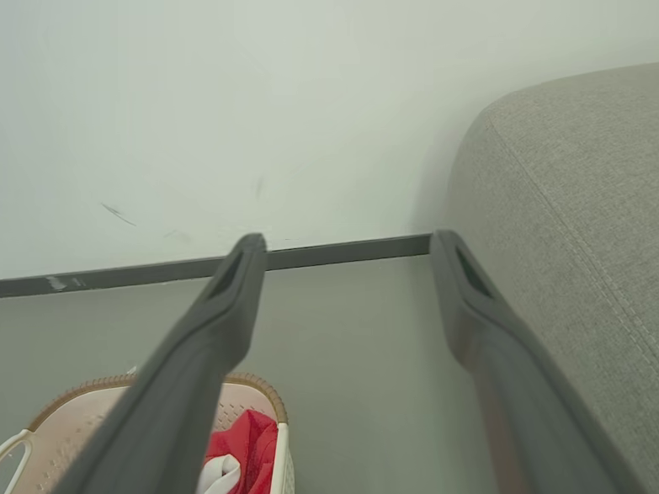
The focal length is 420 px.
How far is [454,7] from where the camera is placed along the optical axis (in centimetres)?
45.9

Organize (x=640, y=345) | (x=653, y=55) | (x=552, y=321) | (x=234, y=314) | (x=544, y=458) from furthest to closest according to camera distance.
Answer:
(x=653, y=55) > (x=552, y=321) > (x=640, y=345) > (x=234, y=314) > (x=544, y=458)

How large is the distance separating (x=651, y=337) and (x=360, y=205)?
1.547 ft

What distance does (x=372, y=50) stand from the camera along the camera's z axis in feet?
1.621

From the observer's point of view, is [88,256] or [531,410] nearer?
[531,410]

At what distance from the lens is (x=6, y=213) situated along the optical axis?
0.690m

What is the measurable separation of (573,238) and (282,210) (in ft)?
1.514

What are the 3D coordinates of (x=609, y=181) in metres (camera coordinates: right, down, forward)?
(0.195, -0.046, 0.286)

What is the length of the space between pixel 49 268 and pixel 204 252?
0.314 m

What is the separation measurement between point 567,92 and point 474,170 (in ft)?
0.362

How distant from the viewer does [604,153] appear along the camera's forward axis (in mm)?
306

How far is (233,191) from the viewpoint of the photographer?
646 mm

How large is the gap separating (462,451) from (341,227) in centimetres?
36.1

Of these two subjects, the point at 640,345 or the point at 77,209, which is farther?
the point at 77,209

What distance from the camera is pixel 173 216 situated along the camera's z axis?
2.245 ft

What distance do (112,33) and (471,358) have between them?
574 millimetres

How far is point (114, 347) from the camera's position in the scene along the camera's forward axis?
2.261 ft

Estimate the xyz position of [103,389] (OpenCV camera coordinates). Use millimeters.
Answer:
(-253, 160, 468)

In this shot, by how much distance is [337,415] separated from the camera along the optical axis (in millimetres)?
549

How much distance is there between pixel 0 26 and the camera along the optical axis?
484 mm

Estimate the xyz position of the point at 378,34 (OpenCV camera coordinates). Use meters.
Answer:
(0.058, -0.252, 0.481)

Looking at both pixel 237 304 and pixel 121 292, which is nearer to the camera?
pixel 237 304

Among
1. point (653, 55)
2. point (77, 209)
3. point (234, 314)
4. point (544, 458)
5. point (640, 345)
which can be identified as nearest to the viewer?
point (544, 458)
